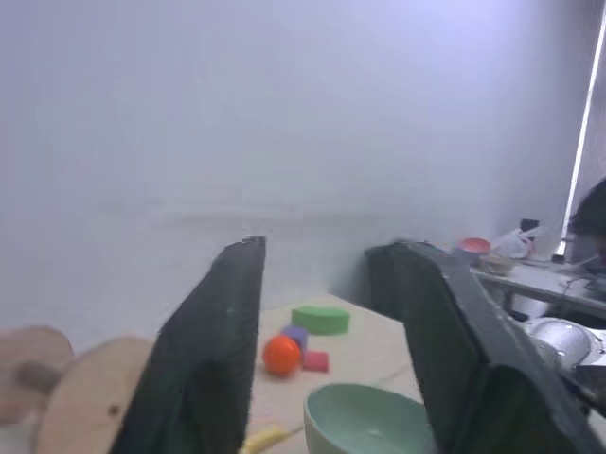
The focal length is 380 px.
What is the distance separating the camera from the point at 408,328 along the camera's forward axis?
0.293ft

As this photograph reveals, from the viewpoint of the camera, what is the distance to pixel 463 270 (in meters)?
0.076

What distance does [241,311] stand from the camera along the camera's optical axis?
2.69 inches

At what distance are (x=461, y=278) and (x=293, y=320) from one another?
2.766 feet

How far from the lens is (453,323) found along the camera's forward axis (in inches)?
2.63

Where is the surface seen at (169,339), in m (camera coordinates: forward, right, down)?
(0.064, -0.023, 0.019)

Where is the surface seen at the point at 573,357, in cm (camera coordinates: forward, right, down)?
(36.8, 27.1, 12.9)

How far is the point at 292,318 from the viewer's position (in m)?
0.893

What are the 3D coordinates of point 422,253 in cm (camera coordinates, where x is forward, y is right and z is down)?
(8.3, 2.7, 0.6)

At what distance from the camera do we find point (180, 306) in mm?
70

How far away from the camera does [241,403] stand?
0.073 meters

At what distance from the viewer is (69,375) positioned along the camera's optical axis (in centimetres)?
39.9

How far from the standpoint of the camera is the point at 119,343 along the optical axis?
44.9 centimetres
